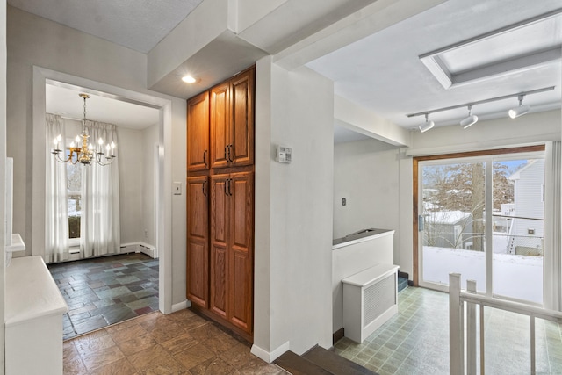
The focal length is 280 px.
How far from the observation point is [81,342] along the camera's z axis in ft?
7.06

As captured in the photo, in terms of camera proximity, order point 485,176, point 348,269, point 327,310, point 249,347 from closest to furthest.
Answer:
point 249,347, point 327,310, point 348,269, point 485,176

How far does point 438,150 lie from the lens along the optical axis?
443cm

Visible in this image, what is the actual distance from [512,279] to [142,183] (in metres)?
6.61

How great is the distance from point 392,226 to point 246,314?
3553 mm

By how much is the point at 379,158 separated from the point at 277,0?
4104 millimetres

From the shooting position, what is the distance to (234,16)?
171 centimetres

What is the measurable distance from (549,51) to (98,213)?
6.47 meters

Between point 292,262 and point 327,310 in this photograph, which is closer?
point 292,262

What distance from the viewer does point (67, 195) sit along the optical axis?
16.1ft

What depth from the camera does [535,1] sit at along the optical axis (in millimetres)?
1582

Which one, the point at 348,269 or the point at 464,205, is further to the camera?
the point at 464,205

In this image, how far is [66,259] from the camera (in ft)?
15.9

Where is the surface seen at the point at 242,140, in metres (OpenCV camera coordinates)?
(-0.30, -0.37, 2.21)

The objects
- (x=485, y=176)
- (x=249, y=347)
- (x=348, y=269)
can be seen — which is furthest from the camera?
(x=485, y=176)

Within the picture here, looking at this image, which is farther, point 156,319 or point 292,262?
point 156,319

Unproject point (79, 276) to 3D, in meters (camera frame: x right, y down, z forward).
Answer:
(-2.91, 1.28, 4.04)

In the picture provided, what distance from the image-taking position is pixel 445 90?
9.56 feet

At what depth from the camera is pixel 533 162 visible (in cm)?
386

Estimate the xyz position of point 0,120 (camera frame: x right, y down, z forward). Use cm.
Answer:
(-97, -23, 96)

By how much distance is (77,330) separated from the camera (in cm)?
234

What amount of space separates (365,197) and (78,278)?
4.76m

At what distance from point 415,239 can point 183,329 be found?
393cm
